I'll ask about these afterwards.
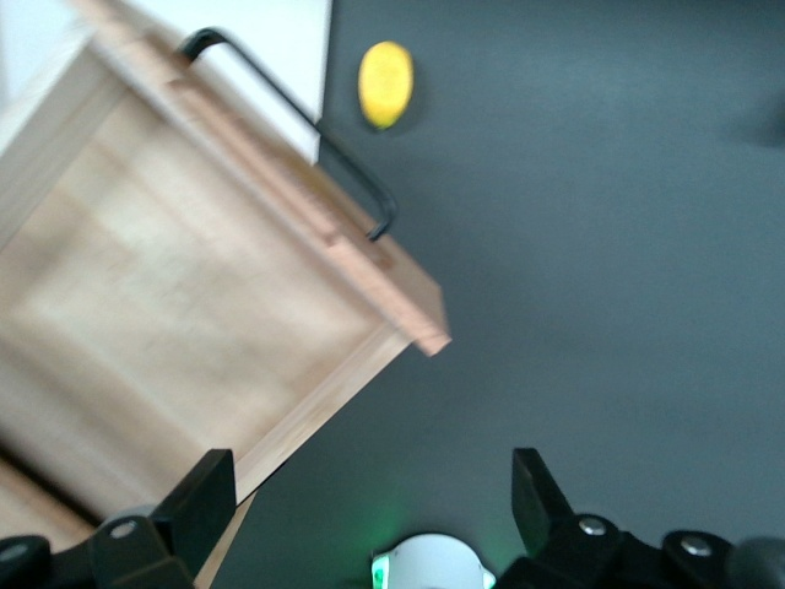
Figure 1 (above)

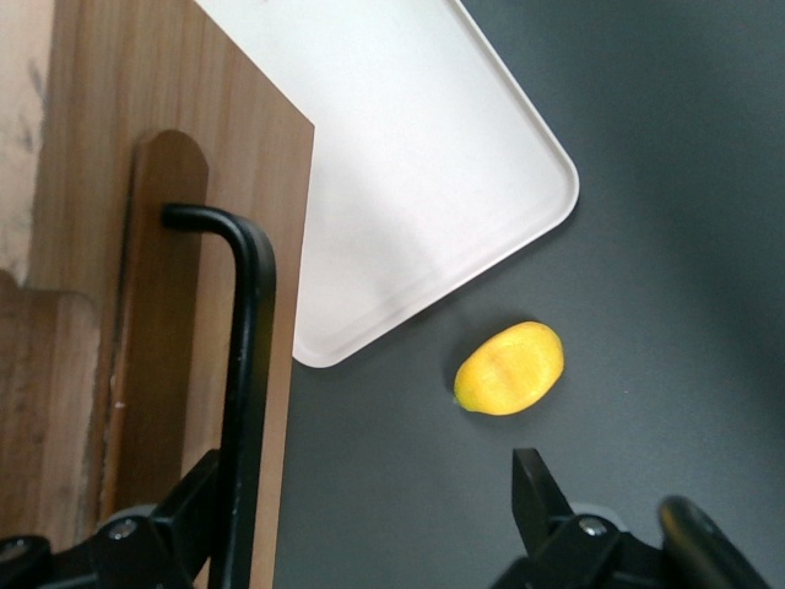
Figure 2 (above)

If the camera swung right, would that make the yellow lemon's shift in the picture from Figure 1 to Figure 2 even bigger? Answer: No
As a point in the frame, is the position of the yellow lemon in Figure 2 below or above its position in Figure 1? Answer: Below
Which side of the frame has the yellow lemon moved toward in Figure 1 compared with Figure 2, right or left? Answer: Left
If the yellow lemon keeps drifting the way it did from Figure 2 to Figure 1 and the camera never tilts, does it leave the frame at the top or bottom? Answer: Top
